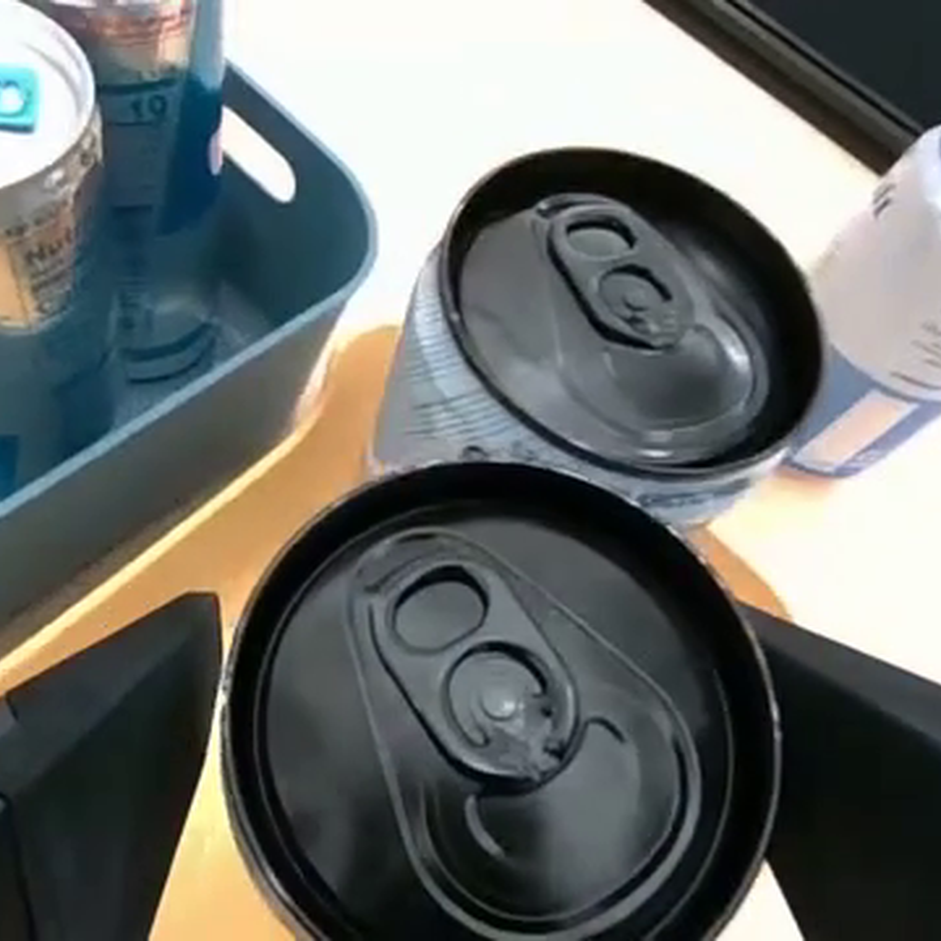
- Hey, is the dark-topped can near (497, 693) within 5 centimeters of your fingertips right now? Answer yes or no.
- yes
